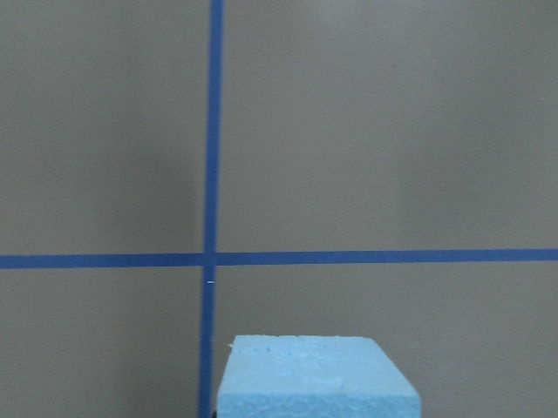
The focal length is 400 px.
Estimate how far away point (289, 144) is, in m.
0.314
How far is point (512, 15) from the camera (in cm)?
32.9
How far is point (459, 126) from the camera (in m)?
0.329
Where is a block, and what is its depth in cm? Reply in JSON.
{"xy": [285, 376], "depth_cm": 12.6}
